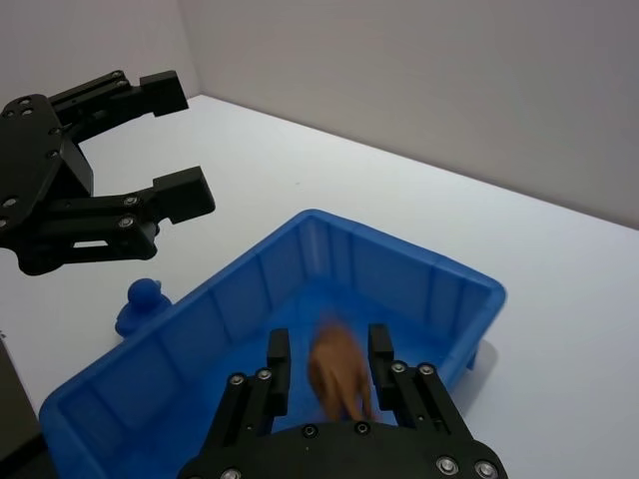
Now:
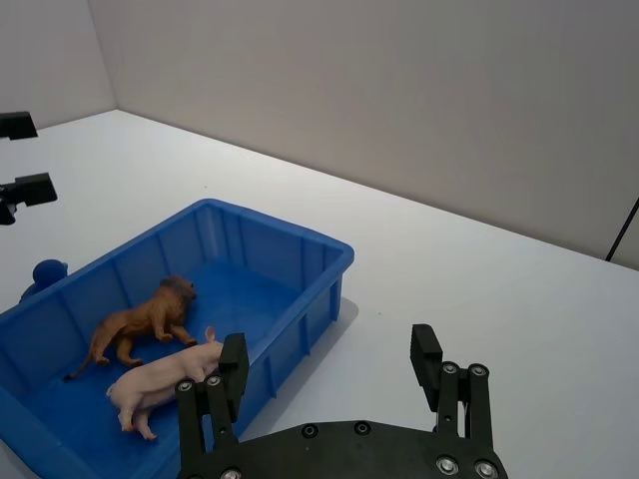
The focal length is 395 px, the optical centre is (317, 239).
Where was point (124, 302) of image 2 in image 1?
[224, 338]
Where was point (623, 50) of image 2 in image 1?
out of view
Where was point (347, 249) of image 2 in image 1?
[497, 288]
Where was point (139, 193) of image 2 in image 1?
[228, 191]
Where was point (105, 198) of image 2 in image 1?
hidden
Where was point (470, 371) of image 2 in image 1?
on the gripper
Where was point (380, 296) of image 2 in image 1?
[525, 336]
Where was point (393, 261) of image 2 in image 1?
[535, 286]
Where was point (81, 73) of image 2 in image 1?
[167, 59]
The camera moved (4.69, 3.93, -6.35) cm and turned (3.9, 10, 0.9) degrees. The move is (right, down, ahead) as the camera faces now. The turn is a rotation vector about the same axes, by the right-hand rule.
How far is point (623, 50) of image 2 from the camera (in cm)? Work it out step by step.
Match in image 1: out of view, so can't triangulate
Estimated depth ≈ 34.7 cm
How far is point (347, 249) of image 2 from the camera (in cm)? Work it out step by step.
Match in image 1: (497, 288)
Lens distortion: small
With the camera's turn undone = (497, 288) rotated by (-3.9, -10, -0.9) degrees = (421, 310)
Disparity in x = 421 - 347 = 74 px
Pixels from centre = 421 - 317 = 104 px
Depth = (focal length × move right - pixels from centre × move ahead) / disparity = (395 × 4.69 - 104 × (-6.35)) / 74 = (1852.55 - (-660.4)) / 74 = 2512.95 / 74 = 34.0 cm
